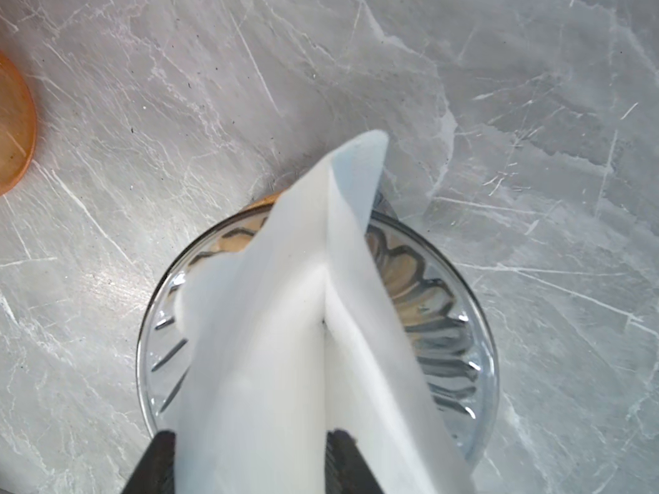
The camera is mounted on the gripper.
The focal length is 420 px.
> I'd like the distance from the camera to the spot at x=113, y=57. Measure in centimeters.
25.2
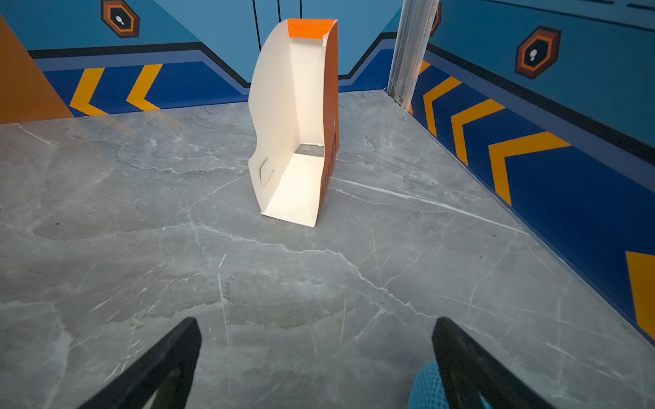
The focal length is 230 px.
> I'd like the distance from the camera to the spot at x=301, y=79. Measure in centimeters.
25.2
